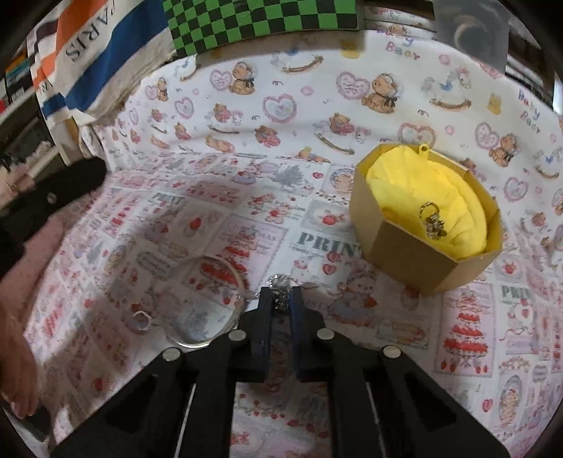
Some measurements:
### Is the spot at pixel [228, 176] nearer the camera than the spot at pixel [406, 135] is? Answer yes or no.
no

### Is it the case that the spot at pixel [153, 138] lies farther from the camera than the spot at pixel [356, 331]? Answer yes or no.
yes

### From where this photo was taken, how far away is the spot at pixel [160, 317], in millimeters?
125

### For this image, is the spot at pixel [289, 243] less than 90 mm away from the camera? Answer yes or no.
no

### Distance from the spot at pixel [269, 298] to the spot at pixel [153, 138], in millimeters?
336

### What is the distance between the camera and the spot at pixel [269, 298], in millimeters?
107

